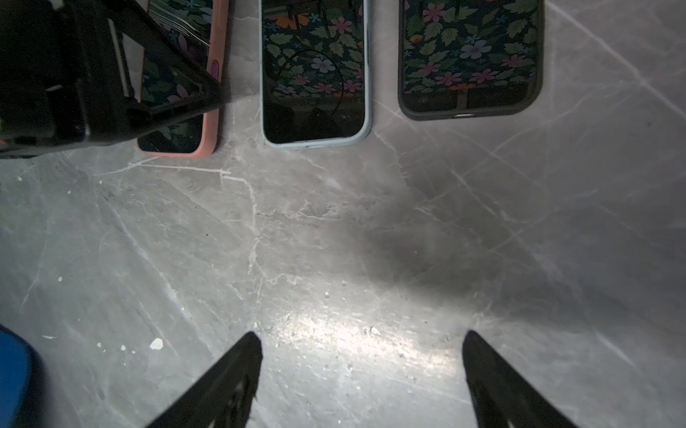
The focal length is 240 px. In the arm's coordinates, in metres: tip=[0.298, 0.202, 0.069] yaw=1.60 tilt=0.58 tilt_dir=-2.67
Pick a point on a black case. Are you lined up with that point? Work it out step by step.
Black case: pixel (472, 55)
Where the gripper would land: (380, 298)
Offset right in the image ≈ 0.053 m
Offset up in the image ≈ 0.129 m
Image right, in the arm's axes = (cos(yaw), sin(yaw)) = (cos(1.60), sin(1.60)) = (-0.029, 1.000)
Image up, in the arm's axes = (-sin(yaw), cos(yaw)) = (-1.000, -0.029)
Move = offset right · image right + offset up · image up = 0.053 · (-0.029, 1.000) + 0.129 · (-1.000, -0.029) = (-0.131, 0.049) m
Goal = tip + move = (0.298, 0.202) + (-0.131, 0.049) = (0.167, 0.251) m
Length of the move = √((-0.131)² + 0.049²) = 0.140 m
Lined up (within 0.02 m)? 0.140 ≥ 0.02, so no
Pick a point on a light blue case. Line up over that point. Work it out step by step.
Light blue case: pixel (315, 74)
Where the gripper would land: (380, 298)
Offset right in the image ≈ -0.037 m
Offset up in the image ≈ 0.130 m
Image right, in the arm's axes = (cos(yaw), sin(yaw)) = (cos(1.60), sin(1.60)) = (-0.029, 1.000)
Image up, in the arm's axes = (-sin(yaw), cos(yaw)) = (-1.000, -0.029)
Move = offset right · image right + offset up · image up = -0.037 · (-0.029, 1.000) + 0.130 · (-1.000, -0.029) = (-0.129, -0.041) m
Goal = tip + move = (0.298, 0.202) + (-0.129, -0.041) = (0.169, 0.161) m
Length of the move = √((-0.129)² + (-0.041)²) = 0.135 m
Lined up to begin with (within 0.02 m)? 0.135 ≥ 0.02, so no
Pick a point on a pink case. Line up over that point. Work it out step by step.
Pink case: pixel (210, 132)
Where the gripper would land: (380, 298)
Offset right in the image ≈ -0.113 m
Offset up in the image ≈ 0.102 m
Image right, in the arm's axes = (cos(yaw), sin(yaw)) = (cos(1.60), sin(1.60)) = (-0.029, 1.000)
Image up, in the arm's axes = (-sin(yaw), cos(yaw)) = (-1.000, -0.029)
Move = offset right · image right + offset up · image up = -0.113 · (-0.029, 1.000) + 0.102 · (-1.000, -0.029) = (-0.099, -0.116) m
Goal = tip + move = (0.298, 0.202) + (-0.099, -0.116) = (0.199, 0.086) m
Length of the move = √((-0.099)² + (-0.116)²) = 0.153 m
Lined up to begin with (within 0.02 m)? 0.153 ≥ 0.02, so no
